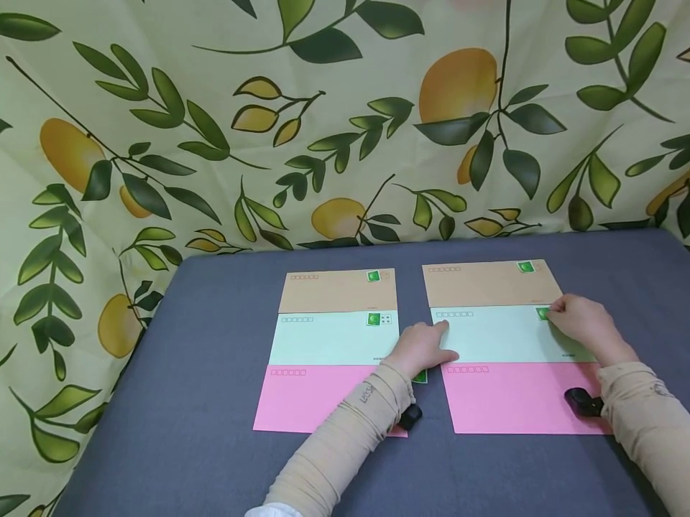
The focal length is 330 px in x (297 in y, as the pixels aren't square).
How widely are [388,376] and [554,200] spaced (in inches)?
19.55

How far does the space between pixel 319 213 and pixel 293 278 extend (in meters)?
0.157

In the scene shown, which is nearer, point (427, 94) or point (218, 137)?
point (427, 94)

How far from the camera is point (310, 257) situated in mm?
728

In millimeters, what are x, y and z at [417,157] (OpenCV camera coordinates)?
(114, -178, 538)

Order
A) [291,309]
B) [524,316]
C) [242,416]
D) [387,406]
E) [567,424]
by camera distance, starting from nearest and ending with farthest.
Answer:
1. [387,406]
2. [567,424]
3. [242,416]
4. [524,316]
5. [291,309]

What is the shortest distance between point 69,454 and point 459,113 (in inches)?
29.57

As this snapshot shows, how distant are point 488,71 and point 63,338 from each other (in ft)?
2.259

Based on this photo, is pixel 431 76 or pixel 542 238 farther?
pixel 542 238

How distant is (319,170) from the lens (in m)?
0.562

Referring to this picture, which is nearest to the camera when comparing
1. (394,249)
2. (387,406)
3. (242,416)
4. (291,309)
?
(387,406)

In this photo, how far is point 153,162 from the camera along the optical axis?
57.4 cm

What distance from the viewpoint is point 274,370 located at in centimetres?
54.3

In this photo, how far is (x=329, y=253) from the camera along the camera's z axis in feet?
2.403

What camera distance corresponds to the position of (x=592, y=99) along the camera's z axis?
0.487 metres

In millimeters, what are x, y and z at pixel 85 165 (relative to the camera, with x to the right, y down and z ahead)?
(-405, -161, 496)

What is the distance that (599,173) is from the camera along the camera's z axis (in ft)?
1.932

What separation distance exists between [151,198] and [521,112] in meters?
0.661

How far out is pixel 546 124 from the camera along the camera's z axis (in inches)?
20.52

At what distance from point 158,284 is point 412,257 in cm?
52.7

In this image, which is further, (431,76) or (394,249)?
(394,249)

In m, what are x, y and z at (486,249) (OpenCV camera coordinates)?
(0.281, -0.019, 0.683)

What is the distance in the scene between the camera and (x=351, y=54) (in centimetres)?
41.7
